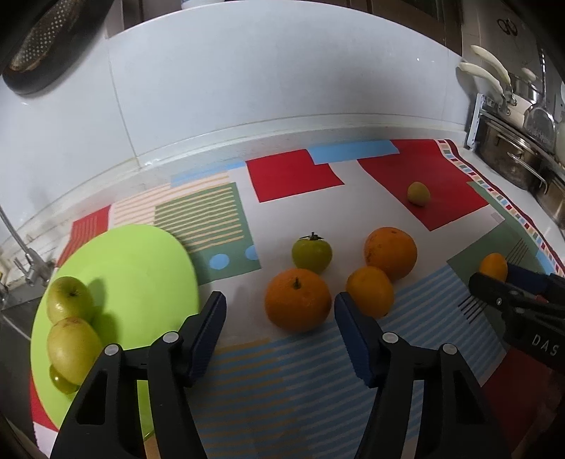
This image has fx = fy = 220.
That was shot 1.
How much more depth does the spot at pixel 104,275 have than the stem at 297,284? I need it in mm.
About 47 mm.
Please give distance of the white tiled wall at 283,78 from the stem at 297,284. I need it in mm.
Straight line: 267 mm.
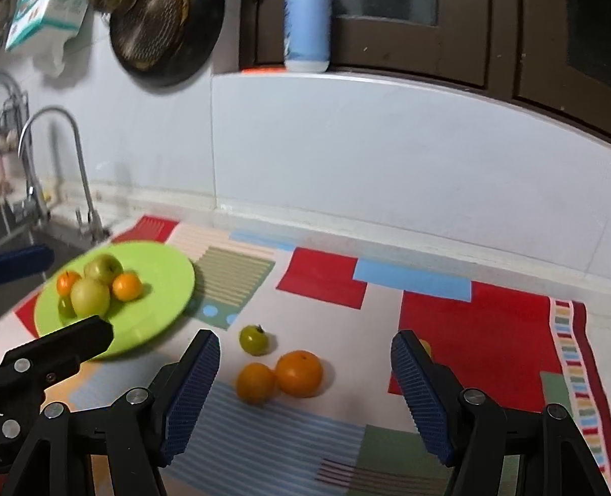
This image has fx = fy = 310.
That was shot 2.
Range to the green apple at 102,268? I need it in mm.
About 320 mm.
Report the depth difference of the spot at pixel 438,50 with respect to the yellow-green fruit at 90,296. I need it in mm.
53 mm behind.
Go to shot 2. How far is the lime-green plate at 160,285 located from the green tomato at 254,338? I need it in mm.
Looks like 160 mm.
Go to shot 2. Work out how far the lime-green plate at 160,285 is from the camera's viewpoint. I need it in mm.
Maybe 359 mm.
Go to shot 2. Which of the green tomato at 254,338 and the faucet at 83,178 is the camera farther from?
The faucet.
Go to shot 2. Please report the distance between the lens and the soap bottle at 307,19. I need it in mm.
Roughly 313 mm from the viewpoint.
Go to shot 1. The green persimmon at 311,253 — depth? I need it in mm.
The depth is 152 mm.
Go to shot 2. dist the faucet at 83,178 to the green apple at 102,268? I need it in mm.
Close to 224 mm.
